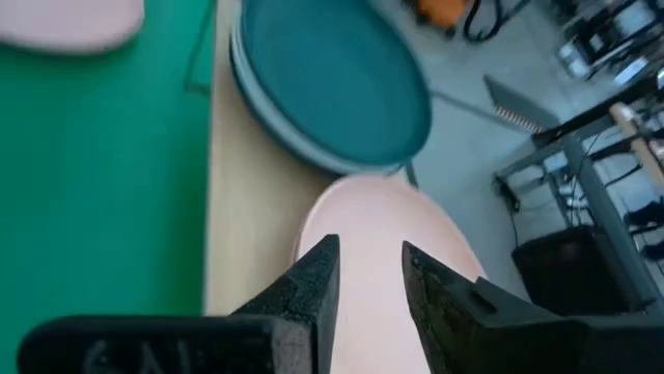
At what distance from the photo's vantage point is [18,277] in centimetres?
26.3

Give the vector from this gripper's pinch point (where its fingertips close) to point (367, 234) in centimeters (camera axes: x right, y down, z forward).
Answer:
(1.7, 1.9, 16.5)

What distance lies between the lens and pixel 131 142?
0.356 meters

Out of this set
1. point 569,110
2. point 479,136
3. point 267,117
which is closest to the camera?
point 267,117

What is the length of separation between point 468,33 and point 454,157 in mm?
1610

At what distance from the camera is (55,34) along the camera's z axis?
1.145 ft

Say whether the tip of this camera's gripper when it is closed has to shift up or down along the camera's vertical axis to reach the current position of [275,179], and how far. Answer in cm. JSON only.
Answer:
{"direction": "up", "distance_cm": 2.6}

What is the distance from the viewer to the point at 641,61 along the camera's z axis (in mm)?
4138

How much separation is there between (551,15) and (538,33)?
3.517 feet

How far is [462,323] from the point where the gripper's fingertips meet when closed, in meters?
0.048

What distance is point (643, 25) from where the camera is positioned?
400.1cm

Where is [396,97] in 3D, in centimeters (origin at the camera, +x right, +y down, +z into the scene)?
(5.9, -8.5, 31.3)

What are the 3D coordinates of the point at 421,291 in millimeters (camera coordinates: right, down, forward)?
(23, 26, 86)

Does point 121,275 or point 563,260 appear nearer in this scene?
point 121,275

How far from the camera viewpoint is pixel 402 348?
0.255 meters

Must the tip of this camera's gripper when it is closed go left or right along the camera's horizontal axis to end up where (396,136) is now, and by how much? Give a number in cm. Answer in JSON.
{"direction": "right", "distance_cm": 4.5}

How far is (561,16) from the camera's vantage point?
207.16 inches

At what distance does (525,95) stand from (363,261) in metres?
3.775

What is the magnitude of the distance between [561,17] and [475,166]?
4.699 m

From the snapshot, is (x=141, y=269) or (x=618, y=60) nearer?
(x=141, y=269)

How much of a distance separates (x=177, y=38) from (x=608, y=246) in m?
1.902

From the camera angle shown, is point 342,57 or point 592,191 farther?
point 592,191

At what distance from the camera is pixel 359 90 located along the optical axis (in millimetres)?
293

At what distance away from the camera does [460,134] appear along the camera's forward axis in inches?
93.91

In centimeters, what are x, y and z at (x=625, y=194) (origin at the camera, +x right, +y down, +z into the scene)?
(180.1, 3.9, 205.5)

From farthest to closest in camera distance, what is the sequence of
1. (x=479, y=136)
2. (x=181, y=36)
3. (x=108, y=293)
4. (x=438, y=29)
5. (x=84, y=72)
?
(x=438, y=29) > (x=479, y=136) > (x=181, y=36) > (x=84, y=72) > (x=108, y=293)

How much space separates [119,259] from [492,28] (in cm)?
375.9
